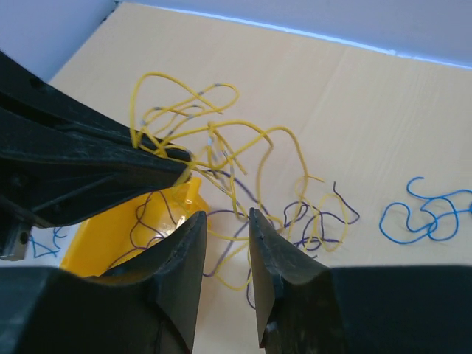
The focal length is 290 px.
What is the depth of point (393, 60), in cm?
42.8
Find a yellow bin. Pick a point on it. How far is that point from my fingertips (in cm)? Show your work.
Where the fingertips would meet: pixel (227, 216), depth ~ 14.9 cm
Yellow bin: pixel (108, 239), depth ~ 35.0 cm
Ahead = object depth - fingertip depth = 35.0 - 14.9 = 20.1 cm
Right of the fingertips ~ -15.0 cm
Down from the fingertips ~ 5.3 cm
Total distance = sqrt(ahead**2 + right**2 + down**2) = sqrt(20.1**2 + (-15.0)**2 + 5.3**2) = 25.6 cm
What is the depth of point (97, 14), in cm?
66.2
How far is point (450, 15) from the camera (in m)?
0.364
